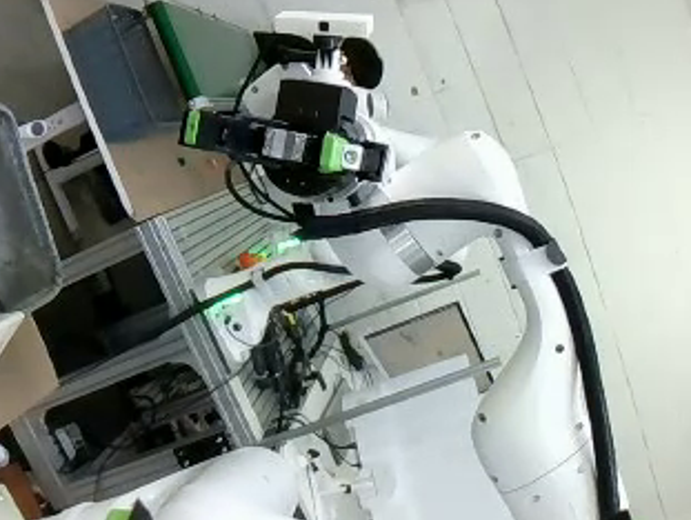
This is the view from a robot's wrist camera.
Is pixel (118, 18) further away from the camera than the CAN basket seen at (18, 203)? yes
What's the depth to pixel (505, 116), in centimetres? 323.8 centimetres
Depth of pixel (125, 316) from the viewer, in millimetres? 2537 millimetres
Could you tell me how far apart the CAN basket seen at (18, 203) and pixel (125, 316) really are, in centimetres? 174.7 centimetres
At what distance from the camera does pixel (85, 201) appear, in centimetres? 294.3 centimetres
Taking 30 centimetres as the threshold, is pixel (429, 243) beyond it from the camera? yes
